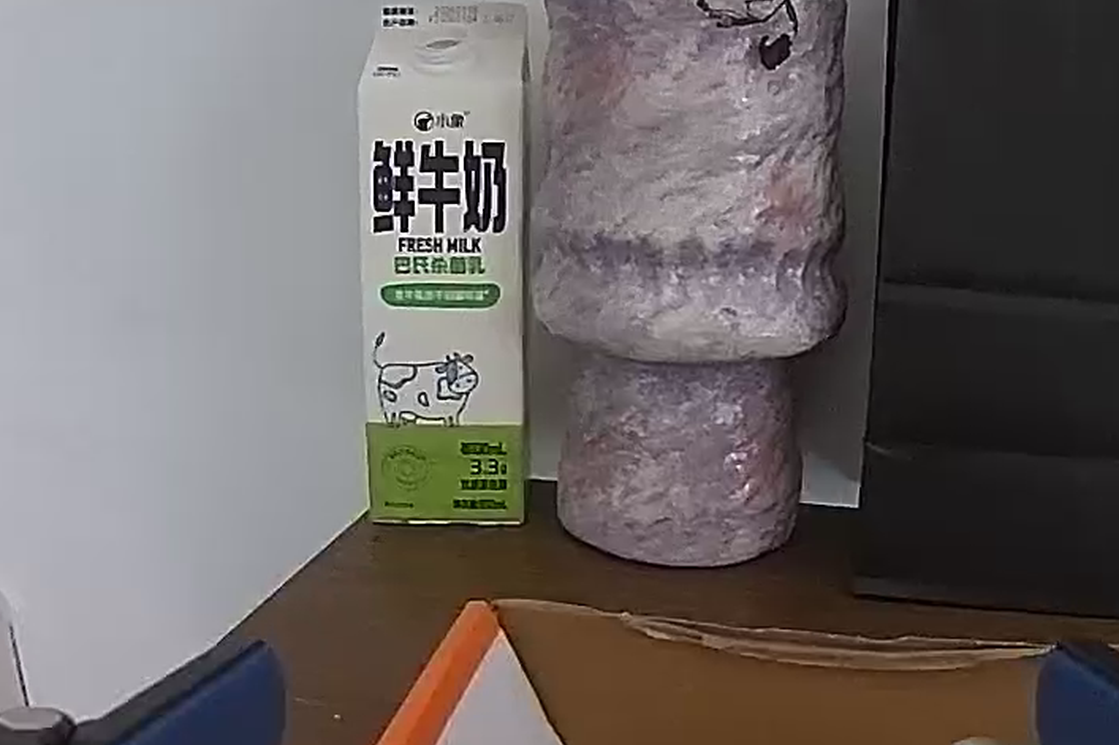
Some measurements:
> What's the milk carton's width?
a: 16.8 centimetres
b: 7.0 centimetres
c: 4.5 centimetres
d: 10.8 centimetres
b
> Between the milk carton at (439,100) and the cardboard box at (562,736), what's the distance?
a: 5.9 centimetres
b: 62.2 centimetres
c: 13.0 centimetres
d: 28.5 centimetres
d
> Of the cardboard box at (562,736) and the milk carton, which sits deeper in the scene?
a: the cardboard box
b: the milk carton
b
